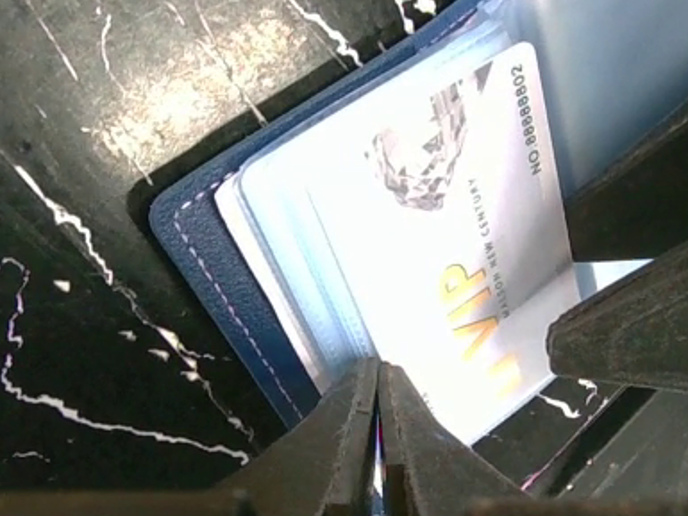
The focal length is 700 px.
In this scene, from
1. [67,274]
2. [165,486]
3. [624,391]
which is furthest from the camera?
[624,391]

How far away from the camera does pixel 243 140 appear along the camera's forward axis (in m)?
0.13

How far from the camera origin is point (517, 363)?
6.61 inches

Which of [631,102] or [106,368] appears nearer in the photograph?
[106,368]

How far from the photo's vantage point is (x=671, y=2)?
15.1cm

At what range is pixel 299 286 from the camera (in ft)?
0.44

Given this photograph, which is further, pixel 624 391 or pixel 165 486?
pixel 624 391

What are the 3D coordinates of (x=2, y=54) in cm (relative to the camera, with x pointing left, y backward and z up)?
(5.0, -10.7, 3.0)

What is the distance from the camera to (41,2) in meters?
0.11

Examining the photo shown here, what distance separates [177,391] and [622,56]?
0.387 ft

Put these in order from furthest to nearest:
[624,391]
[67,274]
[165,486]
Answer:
[624,391], [165,486], [67,274]

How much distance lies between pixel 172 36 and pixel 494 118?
0.205 ft

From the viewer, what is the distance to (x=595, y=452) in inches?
9.03

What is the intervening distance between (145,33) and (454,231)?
6.9 cm

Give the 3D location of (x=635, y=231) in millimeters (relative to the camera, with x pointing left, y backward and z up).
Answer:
(-67, -159, 6)

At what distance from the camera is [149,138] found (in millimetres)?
122

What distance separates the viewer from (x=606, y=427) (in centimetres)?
22.8

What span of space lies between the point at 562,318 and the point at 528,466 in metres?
0.08

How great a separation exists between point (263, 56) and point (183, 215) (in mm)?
32

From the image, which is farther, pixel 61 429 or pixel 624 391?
pixel 624 391

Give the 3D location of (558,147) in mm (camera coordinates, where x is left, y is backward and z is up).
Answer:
(-47, -153, 24)

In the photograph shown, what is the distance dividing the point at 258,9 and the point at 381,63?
0.03 meters

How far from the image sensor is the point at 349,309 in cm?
13.9
